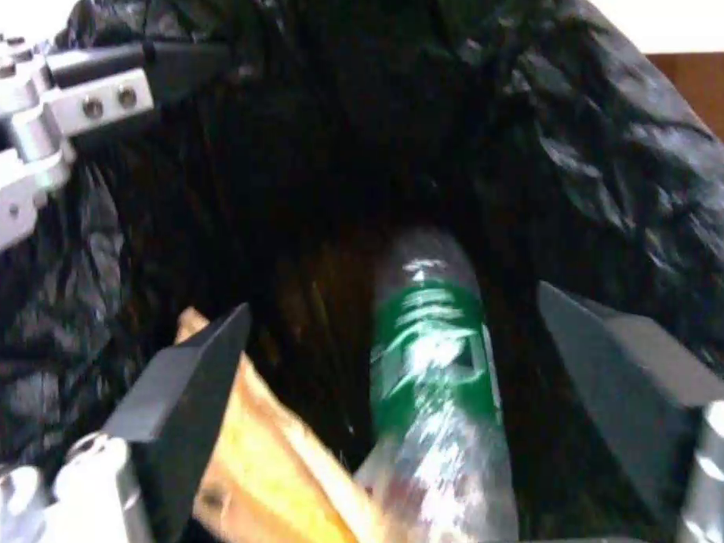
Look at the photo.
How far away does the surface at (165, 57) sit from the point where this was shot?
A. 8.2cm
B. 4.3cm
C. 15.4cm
C.
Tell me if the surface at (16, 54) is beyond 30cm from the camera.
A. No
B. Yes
A.
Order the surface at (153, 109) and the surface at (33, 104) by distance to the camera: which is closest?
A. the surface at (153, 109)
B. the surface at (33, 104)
B.
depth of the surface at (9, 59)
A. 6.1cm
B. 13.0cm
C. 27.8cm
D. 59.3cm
B.
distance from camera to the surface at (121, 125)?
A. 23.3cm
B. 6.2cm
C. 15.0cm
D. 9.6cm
C.
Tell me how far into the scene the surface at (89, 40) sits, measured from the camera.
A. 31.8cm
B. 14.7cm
B.
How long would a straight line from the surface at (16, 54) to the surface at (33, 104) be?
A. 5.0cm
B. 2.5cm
B.
